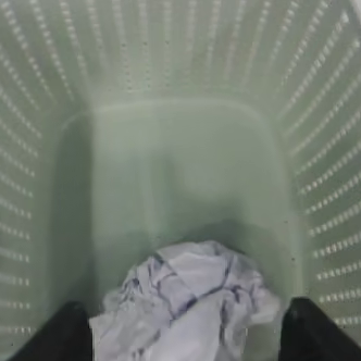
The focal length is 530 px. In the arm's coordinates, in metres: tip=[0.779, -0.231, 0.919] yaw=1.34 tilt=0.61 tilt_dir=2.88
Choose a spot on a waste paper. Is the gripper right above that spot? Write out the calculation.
Waste paper: pixel (176, 338)
Spot straight below the gripper: (174, 310)
Gap right in the picture ≈ 0.000 m
Gap up in the picture ≈ -0.010 m
Picture right, in the arm's axes = (cos(yaw), sin(yaw)) = (cos(1.34), sin(1.34)) = (0.229, 0.973)
Picture up, in the arm's axes = (-sin(yaw), cos(yaw)) = (-0.973, 0.229)
Move = gap right × picture right + gap up × picture up = 0.000 × (0.229, 0.973) + (-0.010) × (-0.973, 0.229) = (0.010, -0.002) m
New position = tip + move = (0.779, -0.231) + (0.010, -0.002) = (0.789, -0.233) m
Length of the move = √(0.010² + (-0.002)²) = 0.010 m
Lined up (within 0.02 m)? 0.010 < 0.02, so yes
